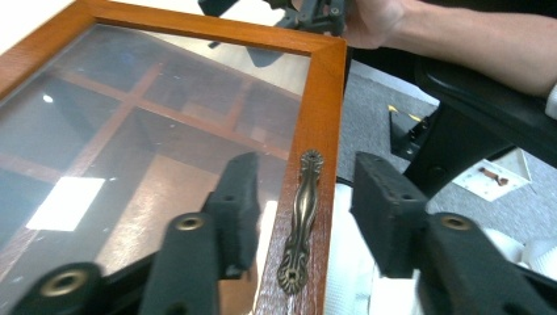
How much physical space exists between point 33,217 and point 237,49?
0.493 ft

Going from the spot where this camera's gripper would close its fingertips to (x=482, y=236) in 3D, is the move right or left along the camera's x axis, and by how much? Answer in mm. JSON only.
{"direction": "right", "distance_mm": 37}

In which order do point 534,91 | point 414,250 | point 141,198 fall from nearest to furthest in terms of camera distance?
point 414,250
point 141,198
point 534,91

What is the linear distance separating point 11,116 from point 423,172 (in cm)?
46.9

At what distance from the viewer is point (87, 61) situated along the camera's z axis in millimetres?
188

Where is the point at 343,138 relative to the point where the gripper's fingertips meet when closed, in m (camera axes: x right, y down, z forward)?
(0.289, -0.097, 1.202)

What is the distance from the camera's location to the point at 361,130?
1387 millimetres

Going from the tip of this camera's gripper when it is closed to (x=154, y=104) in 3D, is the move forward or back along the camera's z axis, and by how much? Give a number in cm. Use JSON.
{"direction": "forward", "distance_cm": 6.4}

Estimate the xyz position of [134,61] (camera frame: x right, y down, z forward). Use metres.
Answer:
(-0.098, -0.066, 0.193)

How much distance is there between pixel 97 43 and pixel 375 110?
4.802 ft

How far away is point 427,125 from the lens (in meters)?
1.307

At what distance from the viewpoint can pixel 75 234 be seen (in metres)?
0.112

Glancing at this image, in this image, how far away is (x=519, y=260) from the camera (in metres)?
0.292

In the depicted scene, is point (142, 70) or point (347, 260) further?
point (347, 260)

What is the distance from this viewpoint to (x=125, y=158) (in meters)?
0.153

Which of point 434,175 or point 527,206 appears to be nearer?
point 434,175

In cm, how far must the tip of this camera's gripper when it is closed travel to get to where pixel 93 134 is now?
12.5

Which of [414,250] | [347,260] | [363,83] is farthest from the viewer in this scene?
[363,83]

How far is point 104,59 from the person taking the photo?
191 millimetres

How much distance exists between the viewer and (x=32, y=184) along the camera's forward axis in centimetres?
12.7

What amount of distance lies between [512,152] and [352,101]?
0.785 m

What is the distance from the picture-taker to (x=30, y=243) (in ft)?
0.343

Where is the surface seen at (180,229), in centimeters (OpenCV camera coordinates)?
(-2.4, 1.7, 7.0)

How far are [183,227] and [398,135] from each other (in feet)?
4.884

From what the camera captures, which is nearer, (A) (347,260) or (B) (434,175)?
(A) (347,260)

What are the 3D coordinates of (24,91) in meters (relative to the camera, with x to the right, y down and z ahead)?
(-0.151, -0.040, 0.168)

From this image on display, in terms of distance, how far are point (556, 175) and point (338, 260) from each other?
2.105 m
